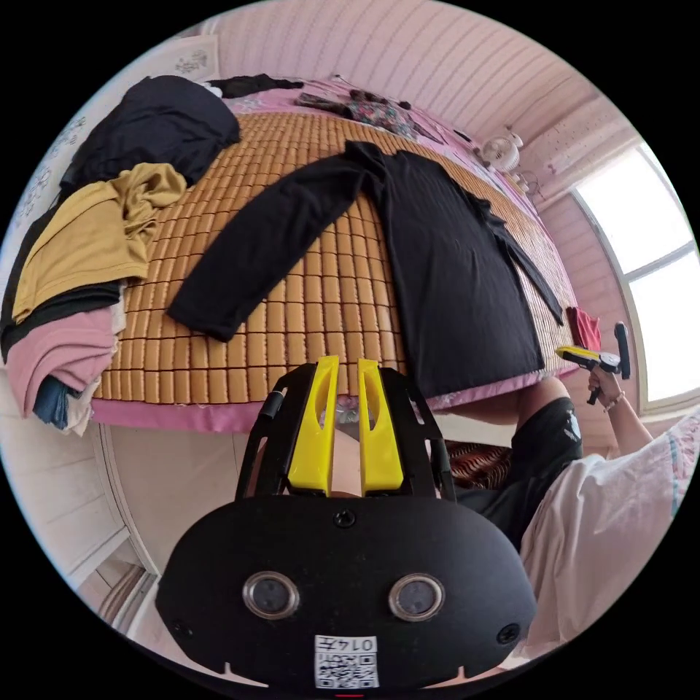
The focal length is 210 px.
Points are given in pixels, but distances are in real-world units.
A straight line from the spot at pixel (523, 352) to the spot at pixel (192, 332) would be 61.8 centimetres long.
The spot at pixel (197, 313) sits 20.2 centimetres from the camera.
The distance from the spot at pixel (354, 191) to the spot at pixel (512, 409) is 72.3 centimetres.
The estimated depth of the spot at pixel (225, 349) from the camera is 21.2 centimetres.
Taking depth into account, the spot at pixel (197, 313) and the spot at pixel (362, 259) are 23.5 centimetres apart.
